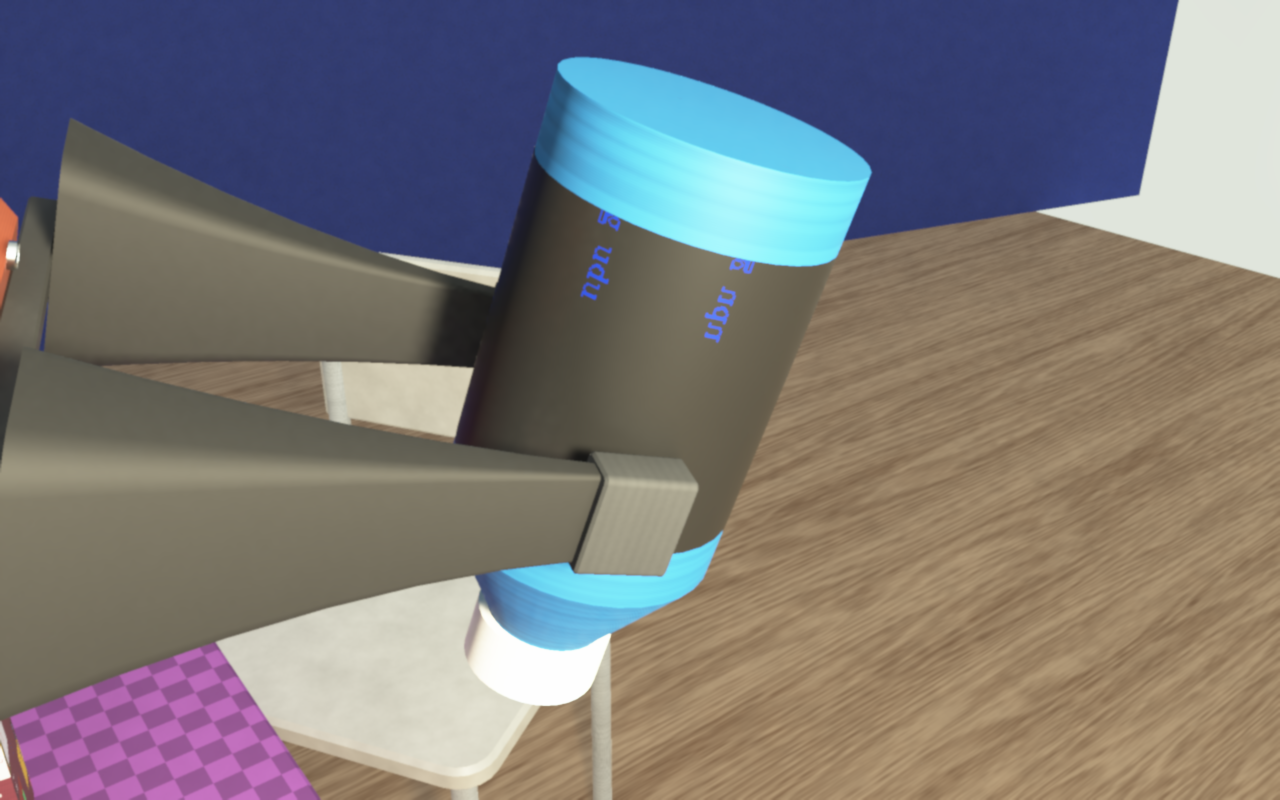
What's the distance to the bottle located at (644, 328) from the camera position in centimeters?
~18.5 centimeters
Tell me how far into the scene pixel (374, 424) sits, measured from the camera. I need it in centimeters.
~284.2 centimeters
Please determine how far apart pixel (1090, 652) and the bottle located at (644, 328) are. I need it in centimeters.
~208.8 centimeters
